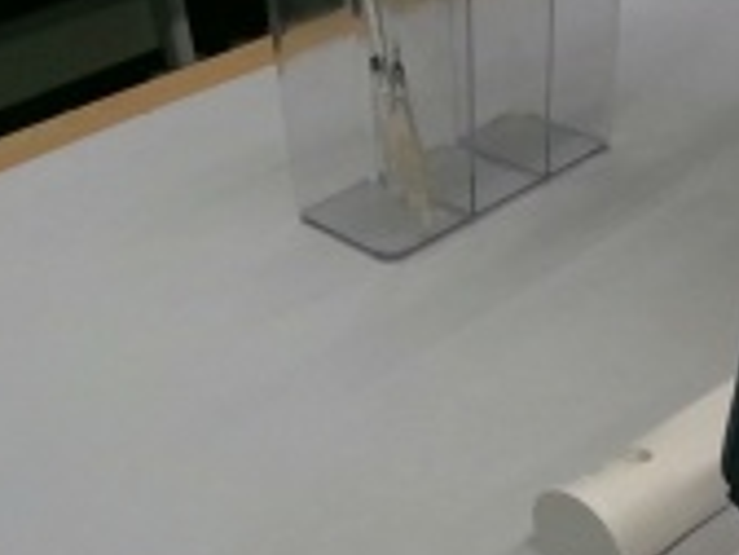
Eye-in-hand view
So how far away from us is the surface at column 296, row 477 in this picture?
26.3 centimeters
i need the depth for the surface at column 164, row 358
32.0 centimeters
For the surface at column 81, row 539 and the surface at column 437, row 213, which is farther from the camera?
The surface at column 437, row 213
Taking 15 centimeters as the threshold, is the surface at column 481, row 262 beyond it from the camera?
Yes
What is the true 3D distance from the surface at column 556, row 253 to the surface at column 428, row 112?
6.8 centimeters
